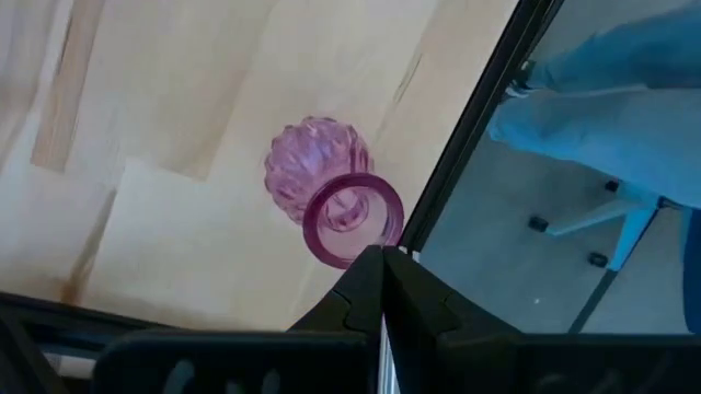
Could you figure out which of pixel (x=564, y=326) and pixel (x=318, y=79) is farther away? -> Checking pixel (x=564, y=326) against pixel (x=318, y=79), the farther from the camera turns out to be pixel (x=564, y=326).
Could you work out the distance between pixel (x=564, y=326) and pixel (x=20, y=93)? No need to be exact. -> Pixel (x=20, y=93) lies at a distance from pixel (x=564, y=326) of about 1919 millimeters.
is pixel (x=213, y=72) further away than 500 millimeters from cam
Answer yes or no. -> no
Give the depth of pixel (x=20, y=93) relative to the camera. No need to be exact. -> From the viewpoint of this photo, pixel (x=20, y=93) is 183 millimeters away.
Which one is deeper in the image, pixel (x=421, y=22) or pixel (x=508, y=172)? -> Seen from the camera, of pixel (x=508, y=172) and pixel (x=421, y=22) the further one is pixel (x=508, y=172).
Quick one: depth of pixel (x=468, y=107)? No need to be exact. -> The distance between the lens and pixel (x=468, y=107) is 246 millimeters.
Estimate the true distance between pixel (x=213, y=72) and pixel (x=508, y=172). No need to be exact. -> Measured point to point, pixel (x=213, y=72) and pixel (x=508, y=172) are 1208 millimeters apart.
Not the pixel distance, the real one: how far is pixel (x=318, y=79) from pixel (x=421, y=22)? No need to be exact. -> The distance of pixel (x=318, y=79) from pixel (x=421, y=22) is about 74 millimeters.
